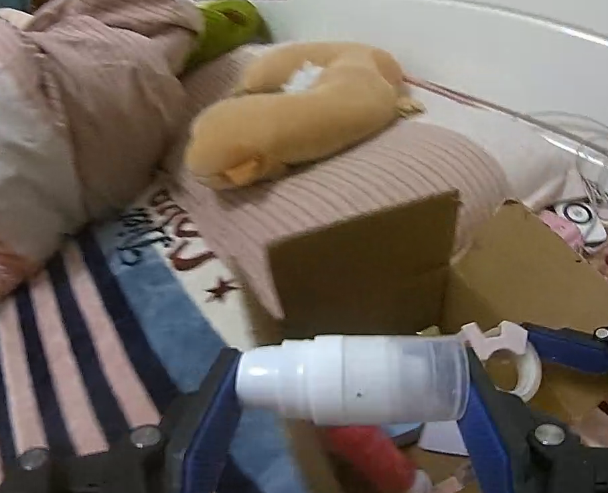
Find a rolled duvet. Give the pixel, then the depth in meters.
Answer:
[14,144], 0.397 meters

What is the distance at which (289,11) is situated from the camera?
2.739ft

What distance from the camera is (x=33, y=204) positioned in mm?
455

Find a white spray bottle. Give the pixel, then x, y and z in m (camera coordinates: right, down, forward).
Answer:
[353, 382], at (0.012, 0.034, 0.098)

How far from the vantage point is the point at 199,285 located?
475 mm

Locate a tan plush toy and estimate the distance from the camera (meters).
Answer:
(294, 110), 0.470 meters

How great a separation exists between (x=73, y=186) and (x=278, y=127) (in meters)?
0.296

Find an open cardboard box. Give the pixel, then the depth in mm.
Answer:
(515,265), 247 mm

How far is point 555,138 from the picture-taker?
49.2 cm

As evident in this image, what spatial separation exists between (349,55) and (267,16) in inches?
17.87

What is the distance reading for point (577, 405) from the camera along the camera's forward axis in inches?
7.13

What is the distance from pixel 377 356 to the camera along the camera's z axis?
0.101 m

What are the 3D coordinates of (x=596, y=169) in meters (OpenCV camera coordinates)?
(0.401, -0.109, 0.456)

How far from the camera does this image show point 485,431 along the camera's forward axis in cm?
8.6

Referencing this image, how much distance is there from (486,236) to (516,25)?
16.17 inches

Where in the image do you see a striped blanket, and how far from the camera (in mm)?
[14,399], 365 mm

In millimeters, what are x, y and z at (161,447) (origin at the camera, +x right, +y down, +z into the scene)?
(-34, 46, 83)

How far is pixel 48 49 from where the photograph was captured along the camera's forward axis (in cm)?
42.8

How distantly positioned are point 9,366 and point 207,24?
0.670 metres

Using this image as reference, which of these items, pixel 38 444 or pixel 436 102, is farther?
pixel 436 102

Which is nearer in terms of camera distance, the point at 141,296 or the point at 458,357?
the point at 458,357
